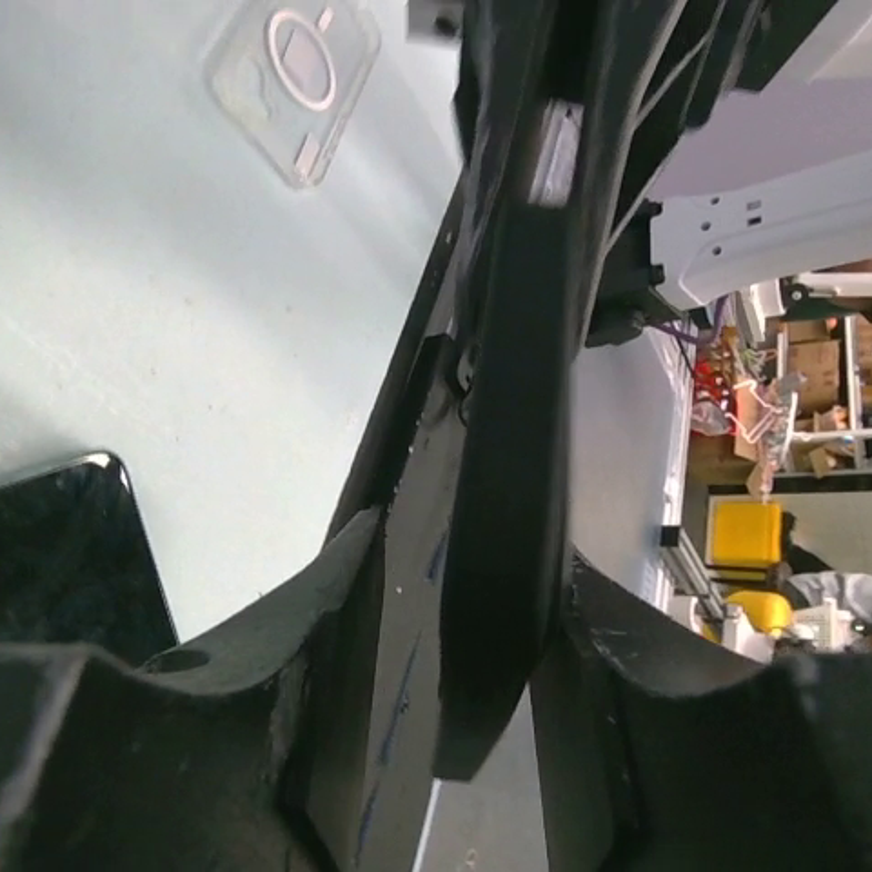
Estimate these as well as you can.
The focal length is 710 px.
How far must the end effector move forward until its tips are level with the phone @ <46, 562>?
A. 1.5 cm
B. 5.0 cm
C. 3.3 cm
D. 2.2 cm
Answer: B
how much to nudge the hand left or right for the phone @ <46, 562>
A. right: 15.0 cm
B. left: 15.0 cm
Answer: B
